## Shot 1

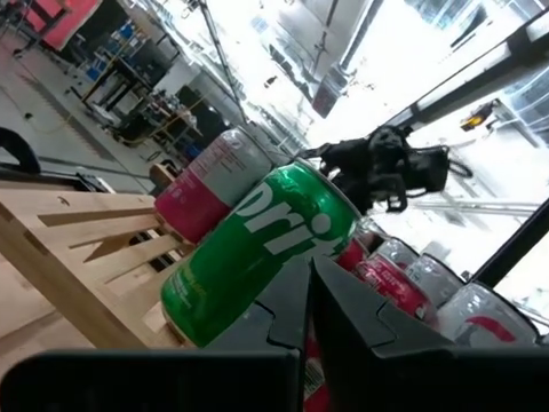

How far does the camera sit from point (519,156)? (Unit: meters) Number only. 3.9
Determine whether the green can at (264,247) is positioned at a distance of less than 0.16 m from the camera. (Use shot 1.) No.
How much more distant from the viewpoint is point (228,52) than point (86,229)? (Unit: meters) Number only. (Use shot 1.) 5.4
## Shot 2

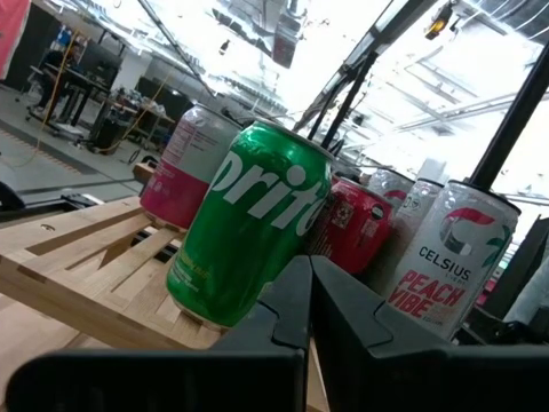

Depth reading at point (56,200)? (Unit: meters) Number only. 0.7
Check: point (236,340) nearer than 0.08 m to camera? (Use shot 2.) Yes.
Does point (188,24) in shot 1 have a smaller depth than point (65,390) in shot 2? No.
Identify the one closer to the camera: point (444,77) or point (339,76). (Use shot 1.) point (444,77)
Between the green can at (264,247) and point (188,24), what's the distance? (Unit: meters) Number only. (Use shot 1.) 6.2
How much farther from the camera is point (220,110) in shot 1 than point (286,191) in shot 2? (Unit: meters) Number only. 5.6
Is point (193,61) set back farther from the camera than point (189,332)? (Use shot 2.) Yes.
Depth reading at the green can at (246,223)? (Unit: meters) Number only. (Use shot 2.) 0.2
